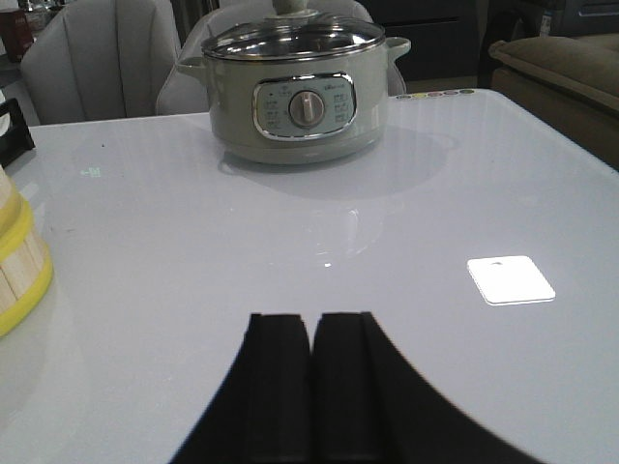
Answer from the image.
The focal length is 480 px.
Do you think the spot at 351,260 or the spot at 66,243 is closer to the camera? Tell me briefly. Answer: Closer: the spot at 351,260
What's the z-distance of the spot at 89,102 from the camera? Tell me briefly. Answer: The camera is 1.446 m from the spot at 89,102.
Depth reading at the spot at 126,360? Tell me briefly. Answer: 0.343 m from the camera.
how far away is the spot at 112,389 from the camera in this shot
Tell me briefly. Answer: The camera is 0.321 m from the spot at 112,389.
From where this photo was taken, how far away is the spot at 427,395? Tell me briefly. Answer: I'd estimate 0.082 m.
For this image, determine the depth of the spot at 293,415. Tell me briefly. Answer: Looks like 0.081 m.
